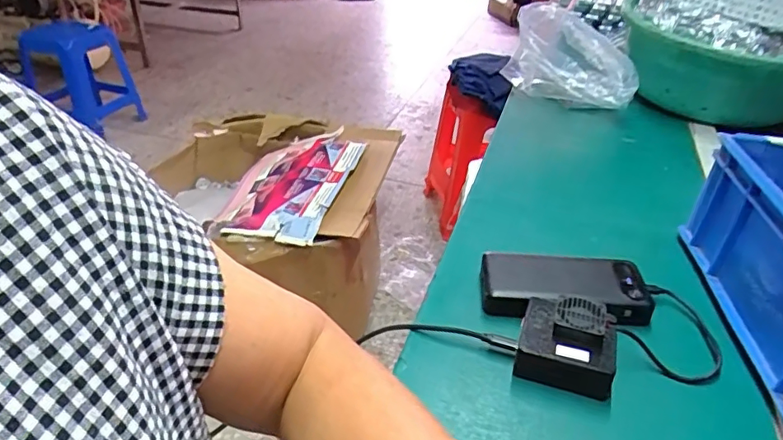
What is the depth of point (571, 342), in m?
0.437
